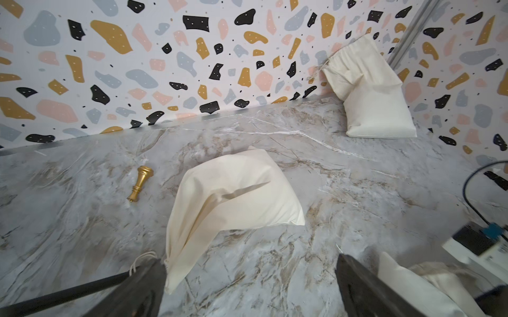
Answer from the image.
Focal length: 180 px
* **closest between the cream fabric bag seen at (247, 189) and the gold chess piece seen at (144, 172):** cream fabric bag
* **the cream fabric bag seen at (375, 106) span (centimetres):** 28
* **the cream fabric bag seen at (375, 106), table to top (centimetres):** 14
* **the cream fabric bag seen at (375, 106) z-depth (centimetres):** 47
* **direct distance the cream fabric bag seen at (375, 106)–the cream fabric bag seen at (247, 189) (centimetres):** 42
